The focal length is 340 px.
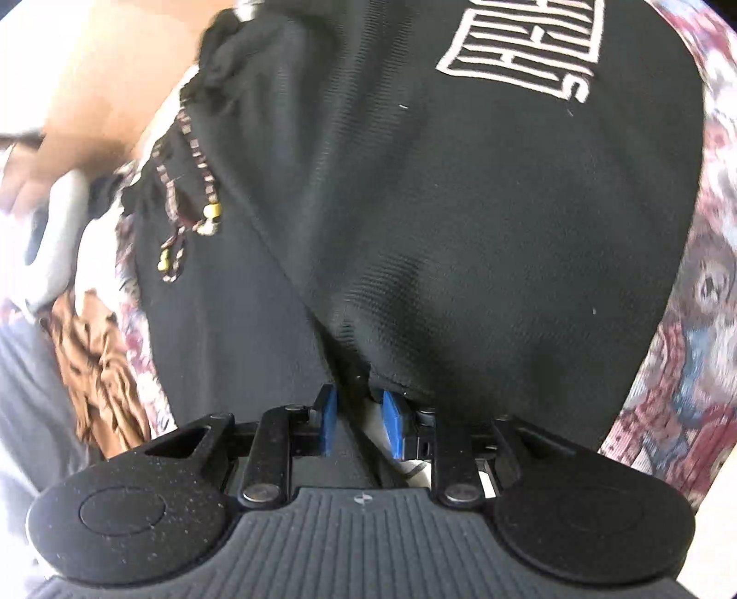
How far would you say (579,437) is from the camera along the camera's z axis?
0.395ft

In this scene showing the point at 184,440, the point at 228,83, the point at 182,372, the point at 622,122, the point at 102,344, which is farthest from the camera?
the point at 102,344

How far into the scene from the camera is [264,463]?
0.067 meters

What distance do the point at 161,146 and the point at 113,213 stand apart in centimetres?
24.6

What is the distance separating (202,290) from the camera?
271mm

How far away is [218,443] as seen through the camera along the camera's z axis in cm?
7.5

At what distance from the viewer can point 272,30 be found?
19.9cm

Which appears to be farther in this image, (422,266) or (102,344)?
(102,344)

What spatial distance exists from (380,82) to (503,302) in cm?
13.9

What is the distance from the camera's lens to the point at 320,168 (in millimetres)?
182

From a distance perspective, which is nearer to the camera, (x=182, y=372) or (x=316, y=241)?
(x=316, y=241)

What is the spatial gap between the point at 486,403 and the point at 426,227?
0.273 feet

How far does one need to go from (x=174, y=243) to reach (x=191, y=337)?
10.2 centimetres

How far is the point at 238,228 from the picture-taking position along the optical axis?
23.2cm

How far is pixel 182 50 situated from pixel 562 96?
551mm

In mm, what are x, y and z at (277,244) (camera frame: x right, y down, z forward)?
(-52, -42, 199)

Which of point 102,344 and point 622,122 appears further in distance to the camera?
point 102,344

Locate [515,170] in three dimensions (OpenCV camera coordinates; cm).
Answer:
(6.5, -6.2, 12.9)

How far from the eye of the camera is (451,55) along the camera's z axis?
0.462 ft

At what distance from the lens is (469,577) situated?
0.123 ft

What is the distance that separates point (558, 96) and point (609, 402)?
0.136 meters

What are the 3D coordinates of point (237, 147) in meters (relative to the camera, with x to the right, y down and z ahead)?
(-0.096, -0.127, 0.226)

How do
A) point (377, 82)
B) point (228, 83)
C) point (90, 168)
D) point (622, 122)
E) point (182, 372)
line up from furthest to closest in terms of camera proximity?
point (90, 168)
point (182, 372)
point (228, 83)
point (377, 82)
point (622, 122)
